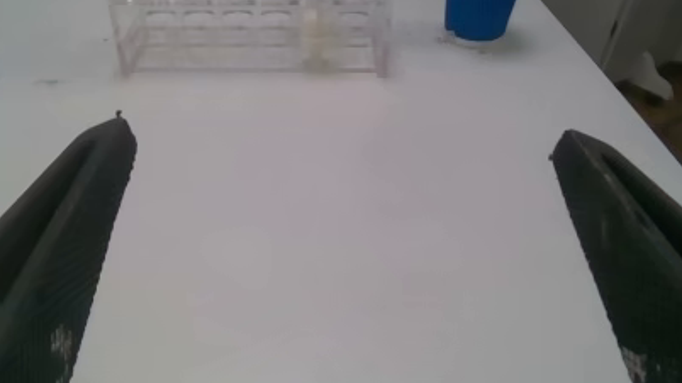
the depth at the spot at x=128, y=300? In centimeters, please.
30.0 cm

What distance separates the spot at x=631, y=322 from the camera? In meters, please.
0.094 m

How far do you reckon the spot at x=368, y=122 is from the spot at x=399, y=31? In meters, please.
0.172 m

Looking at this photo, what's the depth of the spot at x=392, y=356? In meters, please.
0.285 m

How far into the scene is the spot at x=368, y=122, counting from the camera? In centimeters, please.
43.5 cm

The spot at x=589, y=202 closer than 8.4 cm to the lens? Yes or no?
no

